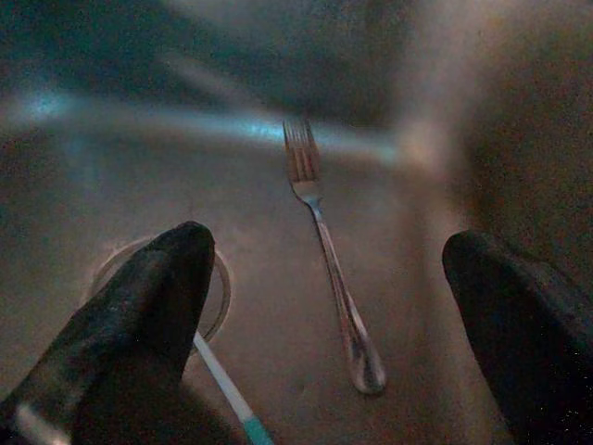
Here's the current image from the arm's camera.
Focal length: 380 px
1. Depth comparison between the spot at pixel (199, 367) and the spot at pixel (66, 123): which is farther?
The spot at pixel (66, 123), it's more distant.
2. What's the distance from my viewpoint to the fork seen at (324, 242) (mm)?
About 262 mm from the camera.
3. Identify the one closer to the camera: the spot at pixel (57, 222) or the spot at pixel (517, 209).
Going with the spot at pixel (517, 209).
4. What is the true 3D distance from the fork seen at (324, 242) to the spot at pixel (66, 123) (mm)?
About 221 mm.
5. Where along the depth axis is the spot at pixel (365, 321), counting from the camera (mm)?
228 mm or so.
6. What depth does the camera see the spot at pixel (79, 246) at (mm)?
255 mm from the camera.
